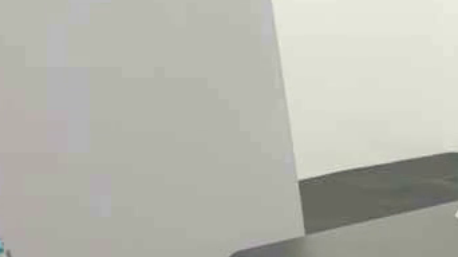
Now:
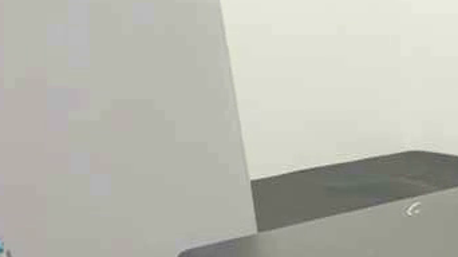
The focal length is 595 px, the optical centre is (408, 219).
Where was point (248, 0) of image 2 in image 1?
[290, 4]
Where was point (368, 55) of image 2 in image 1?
[408, 57]
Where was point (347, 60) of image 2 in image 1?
[386, 63]
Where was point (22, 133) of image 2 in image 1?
[83, 135]
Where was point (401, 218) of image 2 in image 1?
[452, 221]
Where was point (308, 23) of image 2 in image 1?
[349, 26]
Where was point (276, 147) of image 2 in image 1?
[316, 149]
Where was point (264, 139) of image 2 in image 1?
[304, 141]
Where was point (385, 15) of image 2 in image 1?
[424, 17]
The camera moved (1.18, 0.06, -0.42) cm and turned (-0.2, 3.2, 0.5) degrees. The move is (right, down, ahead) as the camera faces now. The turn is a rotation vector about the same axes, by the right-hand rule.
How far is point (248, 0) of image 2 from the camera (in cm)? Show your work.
In image 1: (290, 4)
Lens distortion: small
With the camera's turn undone = (290, 4) rotated by (0.2, -3.2, -0.5) degrees = (253, 0)
Disparity in x = 253 - 248 = 5 px, too small to triangulate
Depth by eye ≈ 126.5 cm
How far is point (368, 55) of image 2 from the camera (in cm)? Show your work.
In image 1: (408, 57)
Lens distortion: small
With the camera's turn undone = (408, 57) rotated by (0.2, -3.2, -0.5) degrees = (373, 55)
Disparity in x = 373 - 368 = 5 px, too small to triangulate
Depth by eye ≈ 147.6 cm
